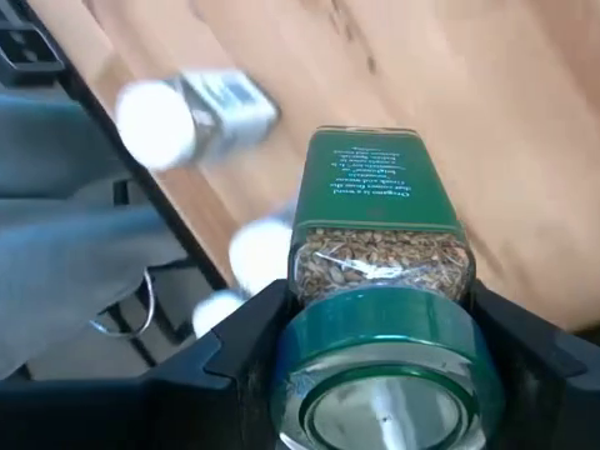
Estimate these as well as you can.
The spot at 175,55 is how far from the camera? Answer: From the viewpoint of this photo, the spot at 175,55 is 33.6 centimetres away.
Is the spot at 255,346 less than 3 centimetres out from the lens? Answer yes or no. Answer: No
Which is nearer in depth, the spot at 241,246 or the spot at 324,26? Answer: When the spot at 241,246 and the spot at 324,26 are compared by distance to the camera, the closer is the spot at 241,246.
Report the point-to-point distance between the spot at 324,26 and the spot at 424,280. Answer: The straight-line distance between the spot at 324,26 and the spot at 424,280 is 24.2 centimetres.
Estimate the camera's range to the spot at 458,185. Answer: The scene depth at the spot at 458,185 is 27.0 centimetres.
